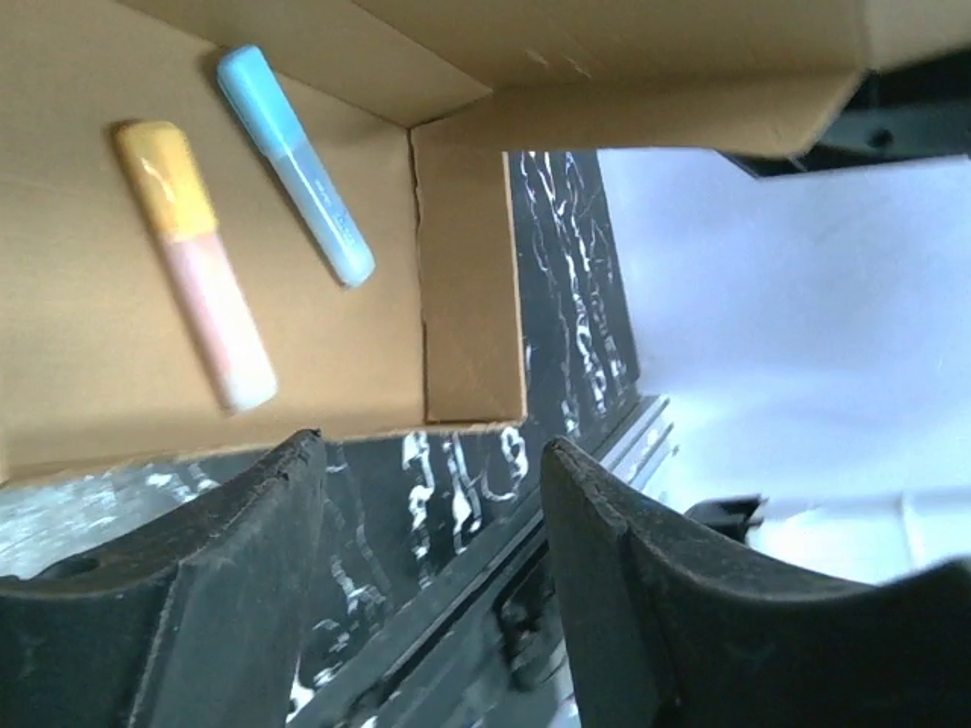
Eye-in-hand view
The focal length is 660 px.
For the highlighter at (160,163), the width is 2.2 cm.
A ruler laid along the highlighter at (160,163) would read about 11.8 cm.
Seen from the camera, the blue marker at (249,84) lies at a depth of 28.1 cm.
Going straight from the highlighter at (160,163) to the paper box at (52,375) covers 8.8 cm.
